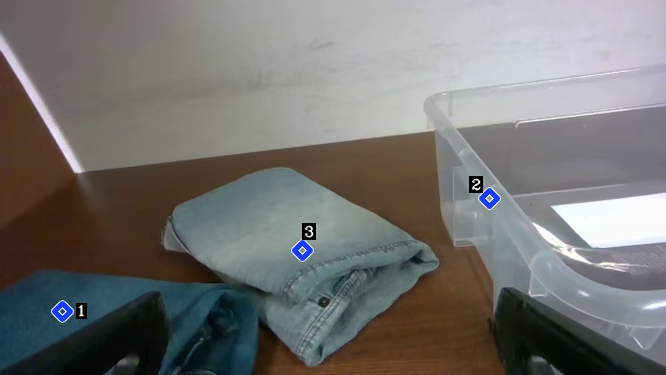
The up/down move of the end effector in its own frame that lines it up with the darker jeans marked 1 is 5.2 inches down.
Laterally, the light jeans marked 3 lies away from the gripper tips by 1.1 inches left.
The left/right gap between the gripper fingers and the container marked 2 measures 3.5 inches right.
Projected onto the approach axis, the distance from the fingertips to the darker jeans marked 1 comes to 4.8 inches.
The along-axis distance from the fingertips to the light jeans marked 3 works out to 7.0 inches.
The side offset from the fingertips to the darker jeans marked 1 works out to 8.4 inches left.
